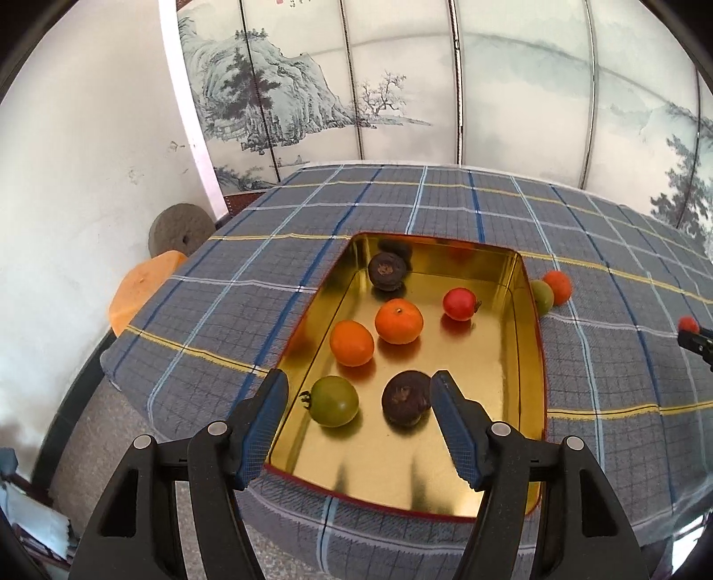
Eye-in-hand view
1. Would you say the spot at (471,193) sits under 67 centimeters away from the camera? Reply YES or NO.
YES
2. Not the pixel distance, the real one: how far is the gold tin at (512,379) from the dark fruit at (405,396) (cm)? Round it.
10 centimeters
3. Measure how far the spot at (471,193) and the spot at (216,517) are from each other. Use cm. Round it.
54 centimeters
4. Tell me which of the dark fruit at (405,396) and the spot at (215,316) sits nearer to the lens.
The dark fruit at (405,396)
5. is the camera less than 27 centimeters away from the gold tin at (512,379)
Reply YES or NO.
YES
